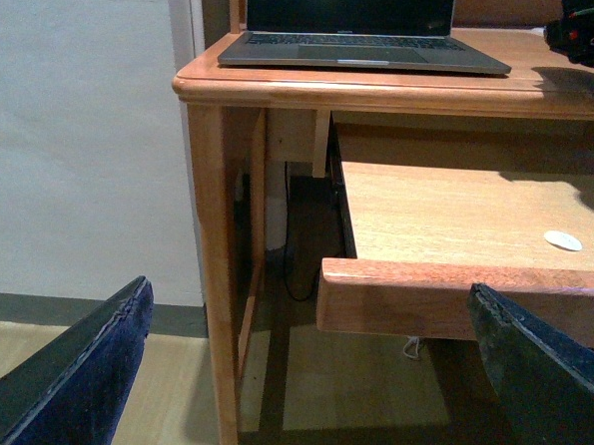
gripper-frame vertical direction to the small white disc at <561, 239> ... down
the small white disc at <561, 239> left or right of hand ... right
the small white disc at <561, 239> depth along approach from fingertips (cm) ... 16.7
